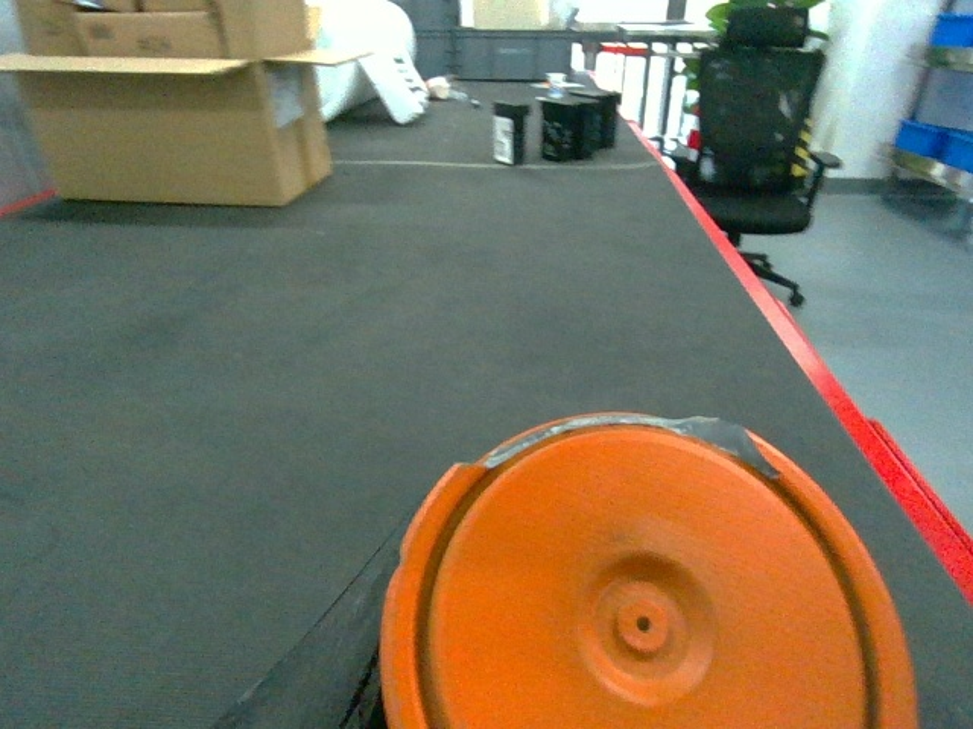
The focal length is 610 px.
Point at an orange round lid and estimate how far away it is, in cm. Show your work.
Location: (627, 570)
Edges: (397, 571), (876, 571)
Size in pixels = 876 − 397 = 479 px
Physical size ≈ 5.3 cm
Depth = focal length × physical size / size in pixels = 610 × 5.3 / 479 = 6.7 cm
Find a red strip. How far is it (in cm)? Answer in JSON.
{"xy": [937, 524], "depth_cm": 46.3}
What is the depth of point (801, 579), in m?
0.066
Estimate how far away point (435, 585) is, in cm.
6.9
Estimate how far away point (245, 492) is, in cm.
48.5
